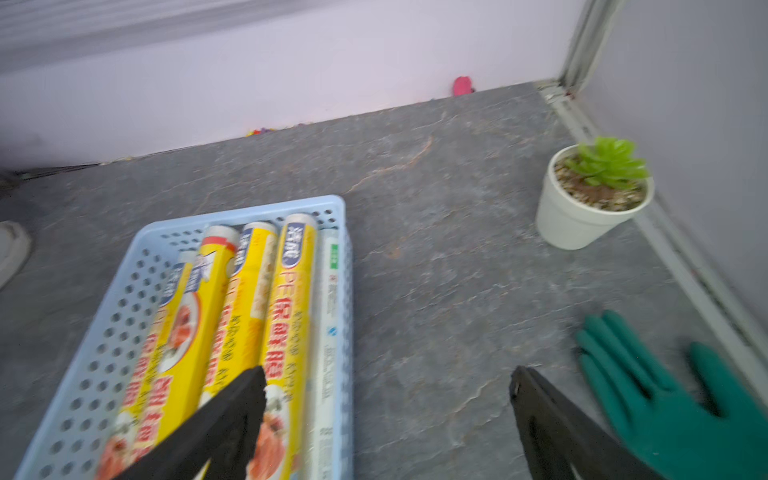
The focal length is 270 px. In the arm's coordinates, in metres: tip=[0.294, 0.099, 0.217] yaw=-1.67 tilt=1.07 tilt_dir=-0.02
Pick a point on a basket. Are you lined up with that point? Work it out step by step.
Basket: pixel (65, 449)
Spot straight below the gripper: (413, 417)
Gap right in the picture ≈ -0.297 m
Gap up in the picture ≈ -0.027 m
Picture right, in the arm's axes = (cos(yaw), sin(yaw)) = (cos(-1.67), sin(-1.67)) = (-0.099, -0.995)
Picture up, in the arm's axes = (-sin(yaw), cos(yaw)) = (0.995, -0.099)
Move = gap right · picture right + gap up · picture up = -0.297 · (-0.099, -0.995) + (-0.027) · (0.995, -0.099) = (0.003, 0.298) m
Target = tip + move = (0.294, 0.099) + (0.003, 0.298) = (0.297, 0.397) m
Distance to move = √(0.003² + 0.298²) = 0.298 m
Lined up (within 0.02 m)? 0.298 ≥ 0.02, so no
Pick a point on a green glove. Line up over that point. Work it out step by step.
Green glove: pixel (692, 444)
Spot straight below the gripper: (413, 417)
Gap right in the picture ≈ 0.224 m
Gap up in the picture ≈ -0.016 m
Picture right, in the arm's axes = (cos(yaw), sin(yaw)) = (cos(-1.67), sin(-1.67)) = (-0.099, -0.995)
Picture up, in the arm's axes = (-sin(yaw), cos(yaw)) = (0.995, -0.099)
Move = gap right · picture right + gap up · picture up = 0.224 · (-0.099, -0.995) + (-0.016) · (0.995, -0.099) = (-0.038, -0.221) m
Target = tip + move = (0.294, 0.099) + (-0.038, -0.221) = (0.256, -0.122) m
Distance to move = √((-0.038)² + (-0.221)²) = 0.224 m
Already lined up (within 0.02 m)? 0.224 ≥ 0.02, so no
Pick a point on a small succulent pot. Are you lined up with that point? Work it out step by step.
Small succulent pot: pixel (574, 219)
Spot straight below the gripper: (413, 417)
Gap right in the picture ≈ 0.179 m
Gap up in the picture ≈ 0.164 m
Picture right, in the arm's axes = (cos(yaw), sin(yaw)) = (cos(-1.67), sin(-1.67)) = (-0.099, -0.995)
Picture up, in the arm's axes = (-sin(yaw), cos(yaw)) = (0.995, -0.099)
Move = gap right · picture right + gap up · picture up = 0.179 · (-0.099, -0.995) + 0.164 · (0.995, -0.099) = (0.145, -0.194) m
Target = tip + move = (0.294, 0.099) + (0.145, -0.194) = (0.439, -0.095) m
Distance to move = √(0.145² + (-0.194)²) = 0.242 m
Lined up (within 0.02 m)? 0.242 ≥ 0.02, so no
